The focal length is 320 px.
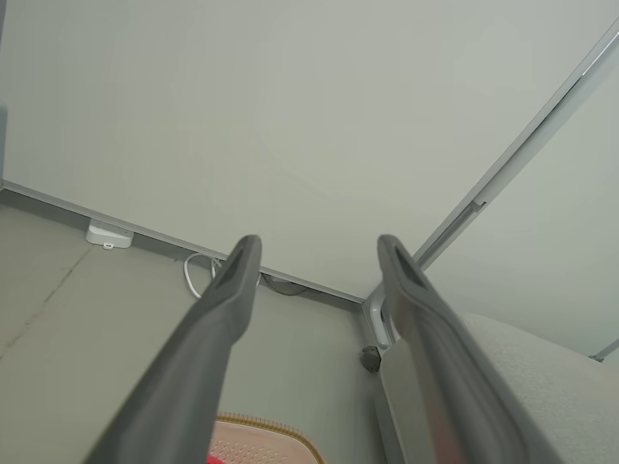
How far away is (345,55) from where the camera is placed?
57.3 centimetres

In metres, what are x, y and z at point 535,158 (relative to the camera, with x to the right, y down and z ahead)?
(0.554, -0.181, 0.720)

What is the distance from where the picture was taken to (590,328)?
1158mm

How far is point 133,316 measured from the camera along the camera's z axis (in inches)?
26.08

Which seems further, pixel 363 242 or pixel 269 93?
pixel 363 242

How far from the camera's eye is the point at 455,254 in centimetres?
88.7

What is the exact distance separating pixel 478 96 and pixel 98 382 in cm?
89.8

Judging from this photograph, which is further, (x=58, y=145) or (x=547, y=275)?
(x=547, y=275)

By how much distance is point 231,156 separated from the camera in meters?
0.670

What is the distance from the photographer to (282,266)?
2.803 ft

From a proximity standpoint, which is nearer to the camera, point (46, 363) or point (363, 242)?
point (46, 363)

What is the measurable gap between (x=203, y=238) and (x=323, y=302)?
41.7cm

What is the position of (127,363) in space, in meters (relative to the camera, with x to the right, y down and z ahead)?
(-0.327, 0.239, 0.587)

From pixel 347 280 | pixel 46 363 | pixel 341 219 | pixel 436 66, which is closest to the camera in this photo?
pixel 46 363

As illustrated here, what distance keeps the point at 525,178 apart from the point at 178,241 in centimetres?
87.9

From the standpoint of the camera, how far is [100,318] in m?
0.626

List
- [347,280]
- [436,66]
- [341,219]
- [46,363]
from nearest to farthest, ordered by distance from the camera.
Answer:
[46,363]
[436,66]
[341,219]
[347,280]

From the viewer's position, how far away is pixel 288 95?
1.994 feet

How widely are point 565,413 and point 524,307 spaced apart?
0.690m

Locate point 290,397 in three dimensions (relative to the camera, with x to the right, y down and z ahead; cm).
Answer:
(-3.9, 35.8, 68.9)

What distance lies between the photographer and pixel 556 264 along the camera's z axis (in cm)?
93.4

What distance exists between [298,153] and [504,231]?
0.620 metres

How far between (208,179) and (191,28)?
287 mm
